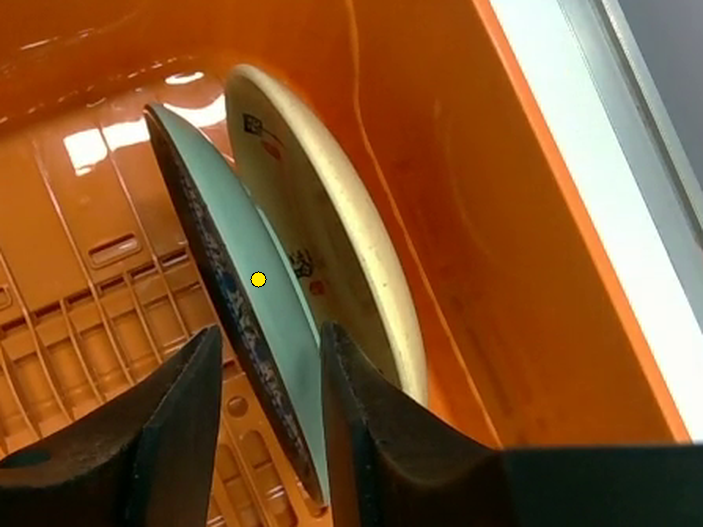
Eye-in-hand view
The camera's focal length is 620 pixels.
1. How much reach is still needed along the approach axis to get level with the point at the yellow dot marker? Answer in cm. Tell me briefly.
Around 1.4 cm forward.
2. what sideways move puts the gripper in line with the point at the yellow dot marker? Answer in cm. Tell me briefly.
Looks like 0.3 cm left.
